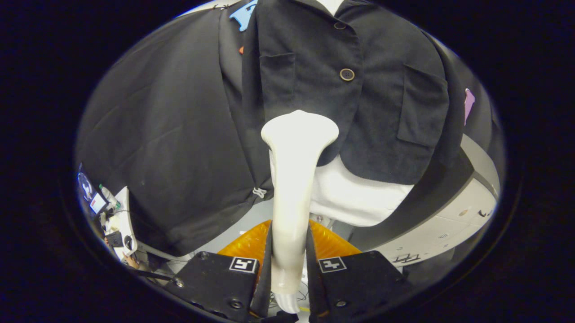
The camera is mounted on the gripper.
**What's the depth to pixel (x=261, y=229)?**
11.7 cm

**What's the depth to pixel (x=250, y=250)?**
8.2 cm

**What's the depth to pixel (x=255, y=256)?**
7.5 cm

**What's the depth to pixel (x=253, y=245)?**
8.9 cm

